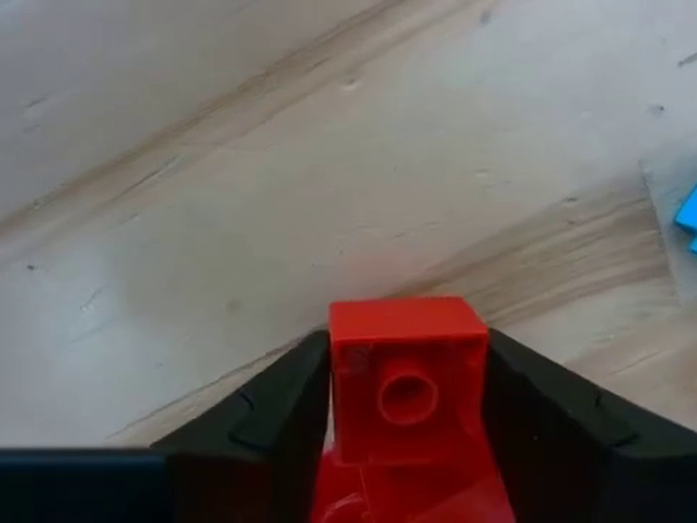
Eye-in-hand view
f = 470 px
From where the camera stands, is the small red block located at column 405, row 381 or the point at column 652, row 420 closer? -> the point at column 652, row 420
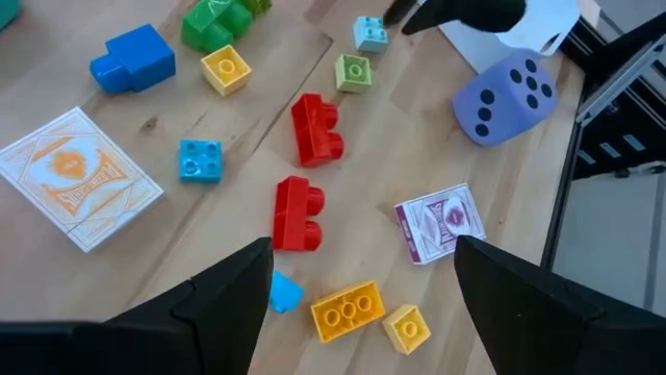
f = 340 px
From where the camera stands, is the yellow three-stud brick located at column 349, row 310 or the purple-backed picture card located at column 440, row 221 closer? -> the yellow three-stud brick
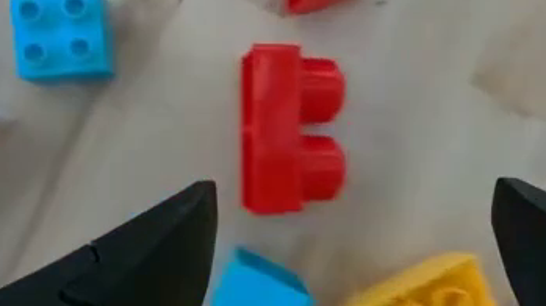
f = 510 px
From where the camera stands, is the point at column 485, row 122 or the red block located at column 290, row 130 closer? -> the red block located at column 290, row 130
